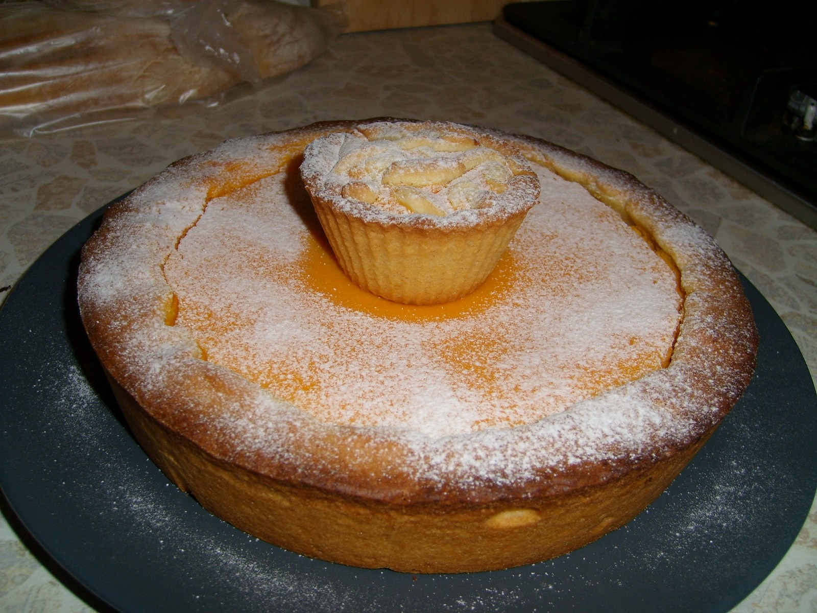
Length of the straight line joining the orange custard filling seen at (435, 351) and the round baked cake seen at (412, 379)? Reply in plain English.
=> ~0.6 in
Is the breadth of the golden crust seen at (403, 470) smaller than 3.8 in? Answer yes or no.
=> no
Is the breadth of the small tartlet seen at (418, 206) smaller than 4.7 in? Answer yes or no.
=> yes
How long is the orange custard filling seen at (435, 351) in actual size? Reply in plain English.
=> It measures roughly 7.3 in.
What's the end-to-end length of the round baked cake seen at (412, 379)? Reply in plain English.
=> Probably 9.1 in.
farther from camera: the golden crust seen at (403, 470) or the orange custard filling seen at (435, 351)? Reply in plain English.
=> The orange custard filling is deeper.
